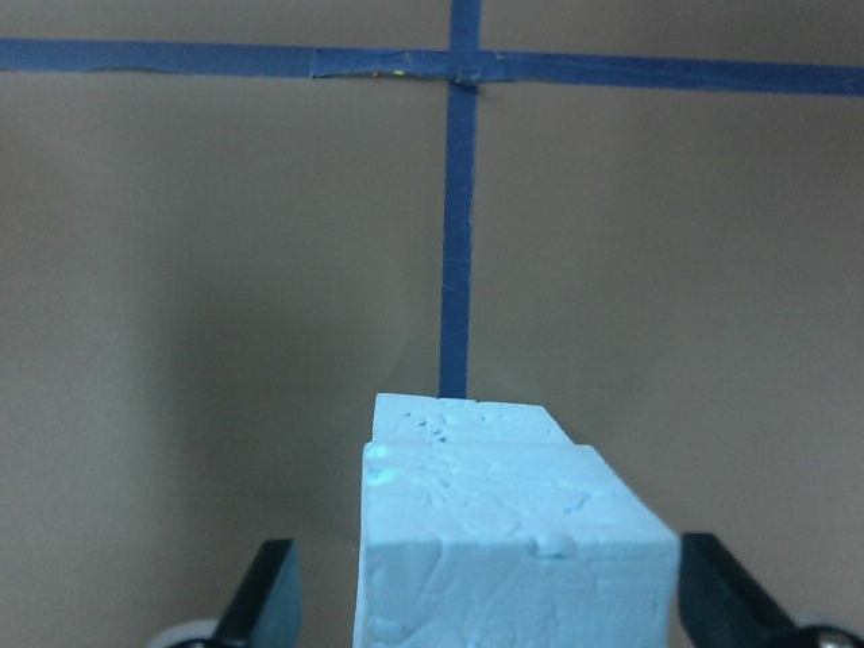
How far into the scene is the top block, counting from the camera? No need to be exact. Roughly 13 cm
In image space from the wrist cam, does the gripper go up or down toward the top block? Up
